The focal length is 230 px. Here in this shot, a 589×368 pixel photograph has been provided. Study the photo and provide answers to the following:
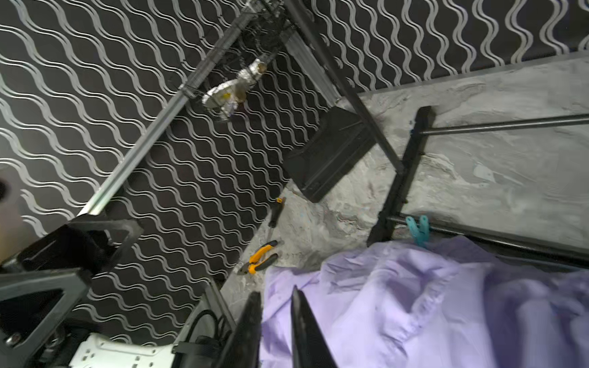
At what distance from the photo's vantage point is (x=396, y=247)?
0.28m

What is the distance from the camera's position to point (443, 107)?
1.714 ft

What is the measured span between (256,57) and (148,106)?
337 mm

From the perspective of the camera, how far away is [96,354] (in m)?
0.35

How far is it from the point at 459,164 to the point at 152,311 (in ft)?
2.70

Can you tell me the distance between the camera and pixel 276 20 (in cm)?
61.3

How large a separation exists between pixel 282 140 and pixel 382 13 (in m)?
0.43

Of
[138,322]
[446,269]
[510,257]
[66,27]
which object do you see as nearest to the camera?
[446,269]

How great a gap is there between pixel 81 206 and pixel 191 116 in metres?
0.33

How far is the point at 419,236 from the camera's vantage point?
0.39m

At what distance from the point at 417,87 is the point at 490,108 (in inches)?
7.89

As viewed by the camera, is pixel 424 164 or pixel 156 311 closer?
pixel 424 164

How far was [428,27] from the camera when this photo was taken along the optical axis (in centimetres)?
50.7

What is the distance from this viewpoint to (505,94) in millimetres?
447

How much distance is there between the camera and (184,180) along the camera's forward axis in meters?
0.63

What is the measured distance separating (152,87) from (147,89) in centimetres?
1.2

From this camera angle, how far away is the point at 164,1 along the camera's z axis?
1.713 feet

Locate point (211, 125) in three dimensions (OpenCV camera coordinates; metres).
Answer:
(-0.246, -0.163, 0.649)

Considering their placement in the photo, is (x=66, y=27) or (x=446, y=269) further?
(x=66, y=27)

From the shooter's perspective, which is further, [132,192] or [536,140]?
[132,192]

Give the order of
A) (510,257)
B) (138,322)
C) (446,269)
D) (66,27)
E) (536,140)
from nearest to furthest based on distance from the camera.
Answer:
(446,269) → (510,257) → (536,140) → (66,27) → (138,322)

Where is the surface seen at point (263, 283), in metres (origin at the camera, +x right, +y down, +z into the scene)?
(-0.081, 0.235, 0.580)

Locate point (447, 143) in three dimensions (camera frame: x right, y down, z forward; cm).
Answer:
(29.8, -7.5, 46.6)
